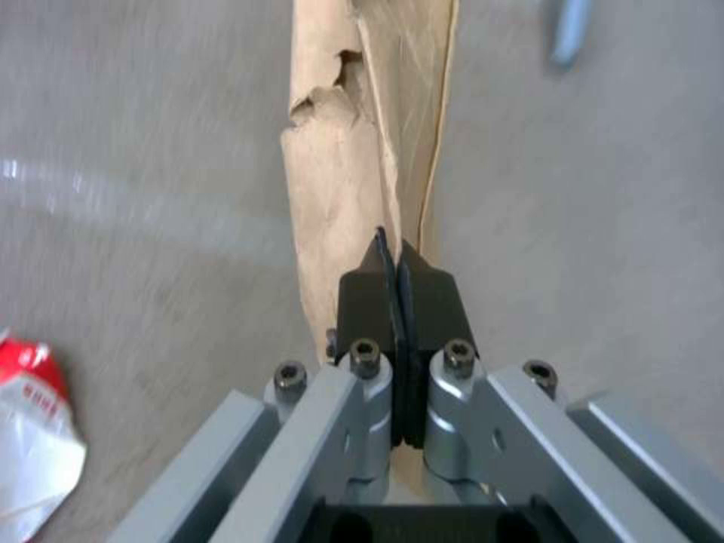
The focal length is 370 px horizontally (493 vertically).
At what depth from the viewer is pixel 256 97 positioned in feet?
1.678

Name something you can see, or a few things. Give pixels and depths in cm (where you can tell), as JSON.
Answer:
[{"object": "crushed red-and-white cup", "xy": [31, 431], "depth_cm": 31.5}, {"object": "bag", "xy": [355, 150]}]

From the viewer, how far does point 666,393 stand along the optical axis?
428mm

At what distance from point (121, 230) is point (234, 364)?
183 millimetres

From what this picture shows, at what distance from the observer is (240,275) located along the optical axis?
1.373 ft

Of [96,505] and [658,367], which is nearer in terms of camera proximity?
[96,505]

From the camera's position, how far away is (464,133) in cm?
53.3

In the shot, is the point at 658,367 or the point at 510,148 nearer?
the point at 658,367

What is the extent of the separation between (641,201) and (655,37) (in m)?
0.318

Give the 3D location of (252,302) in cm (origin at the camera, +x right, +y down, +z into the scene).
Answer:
(-12.4, 2.5, 41.0)

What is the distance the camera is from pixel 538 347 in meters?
0.429

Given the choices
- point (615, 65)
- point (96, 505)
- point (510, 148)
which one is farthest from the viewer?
point (615, 65)

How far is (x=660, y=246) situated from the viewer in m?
0.503

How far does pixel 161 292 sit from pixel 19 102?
0.286 metres

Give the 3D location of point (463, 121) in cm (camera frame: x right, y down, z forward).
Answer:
(14.5, -16.8, 54.2)

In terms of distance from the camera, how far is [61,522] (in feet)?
1.046

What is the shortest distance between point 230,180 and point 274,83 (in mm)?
138

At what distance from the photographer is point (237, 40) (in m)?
0.544
